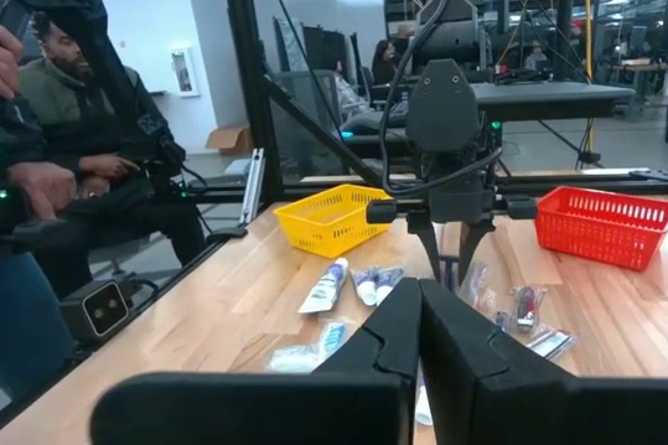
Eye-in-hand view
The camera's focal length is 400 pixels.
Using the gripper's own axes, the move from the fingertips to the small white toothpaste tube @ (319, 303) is 82 mm left, 167 mm down and 267 mm forward.
